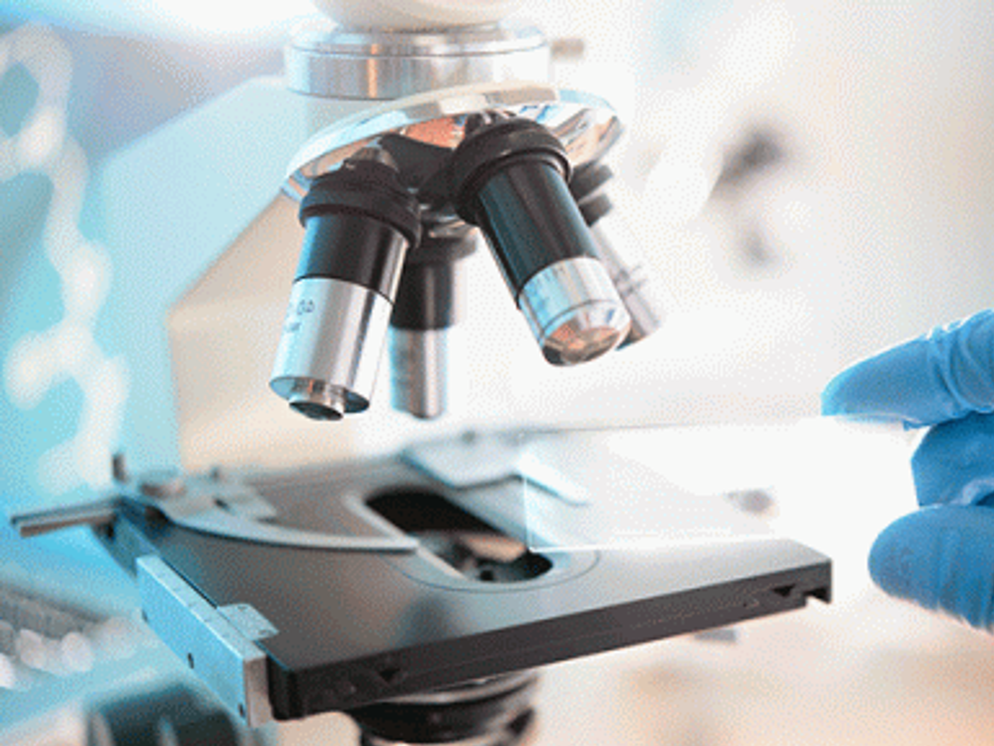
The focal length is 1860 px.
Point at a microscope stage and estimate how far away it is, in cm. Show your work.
Location: (440, 566)
Opposite edges: (140, 587), (822, 556)
Apparent size = √((822 - 140)² + (587 - 556)²) = 683 px
Real size ≈ 13.5 cm
Distance from the camera = focal length × real size / apparent size = 1860 × 13.5 / 683 = 36.8 cm
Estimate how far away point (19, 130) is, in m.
0.470
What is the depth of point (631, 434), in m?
0.378
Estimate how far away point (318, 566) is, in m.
0.370
